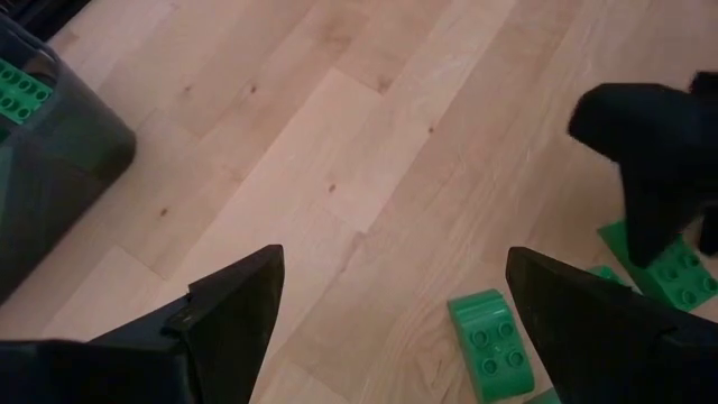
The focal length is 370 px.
Question: In the gripper's own frame, what is the left/right and up/down move toward the eight-stud green block at (x=26, y=93)?
A: 24 centimetres to the left and 4 centimetres up
B: 24 centimetres to the left and 4 centimetres down
C: 24 centimetres to the right and 4 centimetres up
D: 24 centimetres to the right and 4 centimetres down
Answer: A

Question: depth from camera for the eight-stud green block at (x=26, y=93)
A: 25 centimetres
B: 54 centimetres
C: 5 centimetres
D: 12 centimetres
Answer: A

